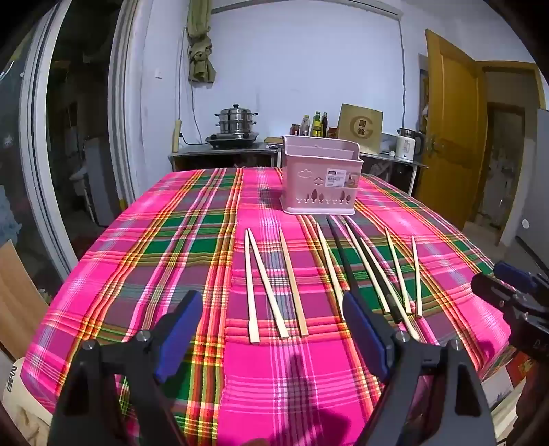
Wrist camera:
Operator: If I drew a straight line from the spot at 275,318 to the spot at 143,225, how long would it be? (Unit: inches) Round it.
Robot: About 12 in
Operator: Find the distance between the pink plaid tablecloth seen at 192,220 and the camera. (Unit: inches) Round it.
Robot: About 14 in
Operator: How far off is the spot at 212,86 from whoever took this picture? (Unit: inches) Round it.
Robot: About 55 in
Operator: Depth-wise, the pink utensil basket or the spot at 324,372: which comes first?
Robot: The spot at 324,372
